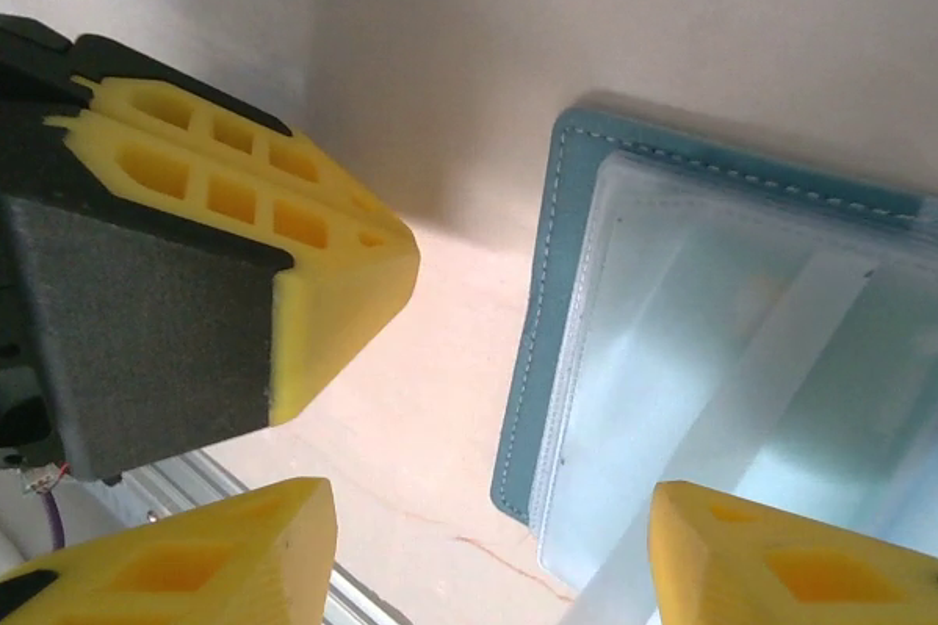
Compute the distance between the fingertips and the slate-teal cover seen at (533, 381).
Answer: 4.9 cm.
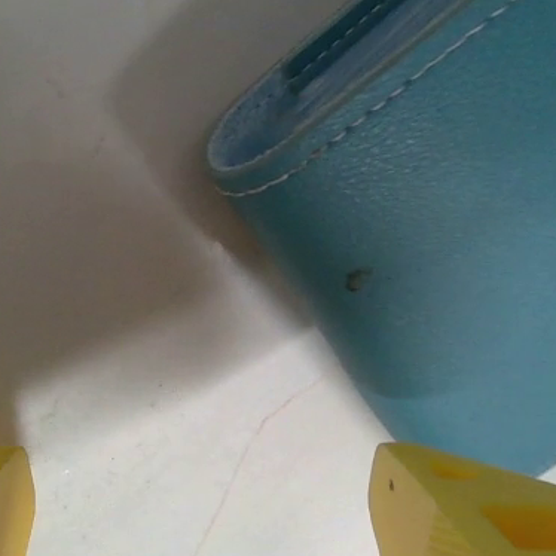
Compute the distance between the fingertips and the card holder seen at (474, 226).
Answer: 5.7 cm.
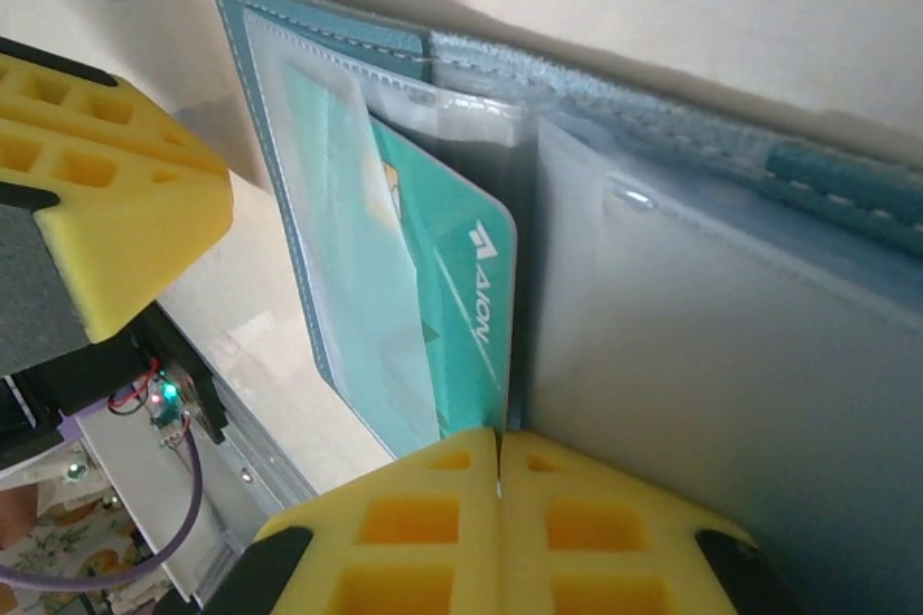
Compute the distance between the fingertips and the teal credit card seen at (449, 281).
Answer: 3.1 cm.
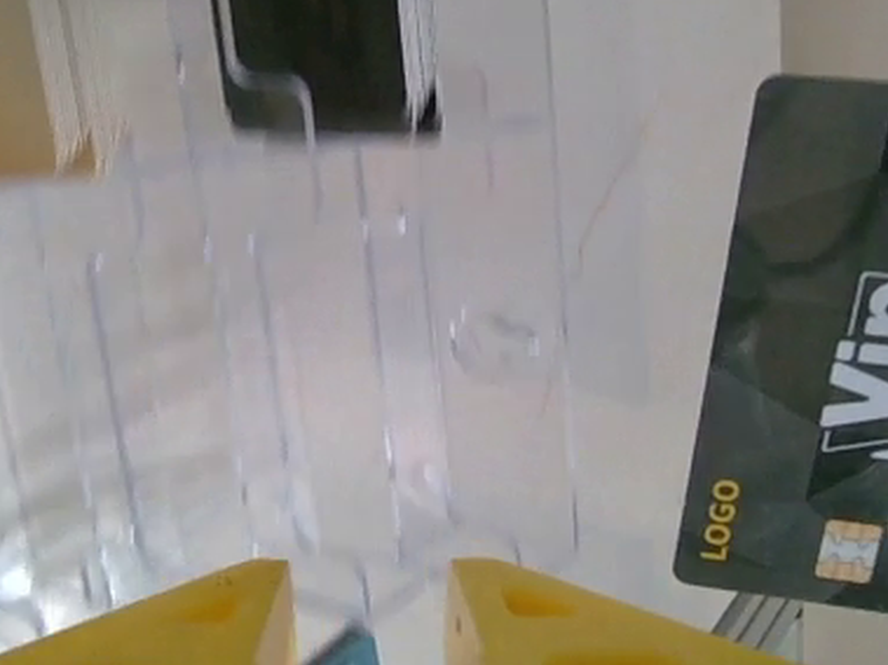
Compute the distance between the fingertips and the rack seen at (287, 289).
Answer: 18.4 cm.
